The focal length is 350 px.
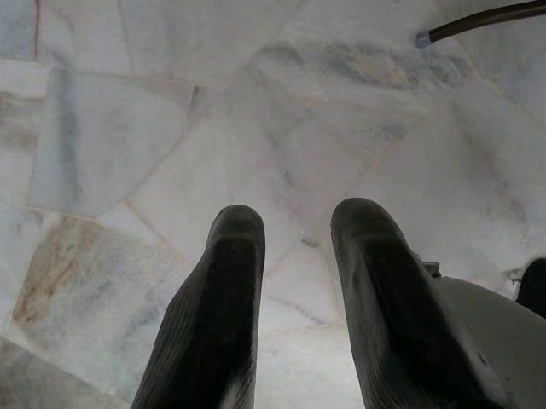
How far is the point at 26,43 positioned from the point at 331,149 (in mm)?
738

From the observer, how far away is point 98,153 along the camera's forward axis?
735mm

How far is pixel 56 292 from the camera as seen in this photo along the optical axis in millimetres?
740

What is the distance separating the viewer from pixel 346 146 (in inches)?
25.43

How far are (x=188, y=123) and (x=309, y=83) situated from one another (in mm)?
252

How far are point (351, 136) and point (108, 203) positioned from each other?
1.674 feet

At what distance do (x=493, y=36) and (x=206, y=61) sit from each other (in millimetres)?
535

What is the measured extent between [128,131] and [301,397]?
0.63 metres

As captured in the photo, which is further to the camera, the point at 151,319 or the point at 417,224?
the point at 151,319

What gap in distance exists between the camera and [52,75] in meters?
0.77

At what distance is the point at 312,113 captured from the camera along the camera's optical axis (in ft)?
2.16

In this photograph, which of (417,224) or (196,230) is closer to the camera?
(417,224)

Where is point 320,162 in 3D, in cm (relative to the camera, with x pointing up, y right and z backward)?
(7.8, 8.3, -65.3)

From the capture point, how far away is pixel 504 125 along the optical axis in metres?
0.61

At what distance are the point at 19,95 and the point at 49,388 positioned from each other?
64.9 centimetres

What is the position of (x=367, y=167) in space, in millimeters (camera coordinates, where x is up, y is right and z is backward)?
(67, 167, -638)

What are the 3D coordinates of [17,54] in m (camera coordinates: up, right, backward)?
(0.343, -0.592, -0.794)

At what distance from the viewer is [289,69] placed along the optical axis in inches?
26.40

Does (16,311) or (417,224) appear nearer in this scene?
(417,224)

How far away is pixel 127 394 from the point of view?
2.310 ft

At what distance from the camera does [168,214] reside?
700 mm
